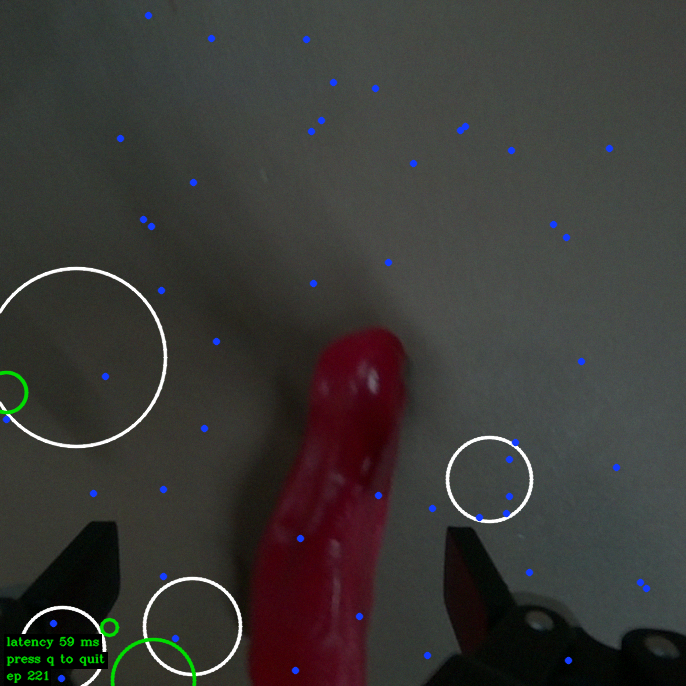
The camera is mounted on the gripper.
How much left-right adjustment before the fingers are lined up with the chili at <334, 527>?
0.6 inches right.
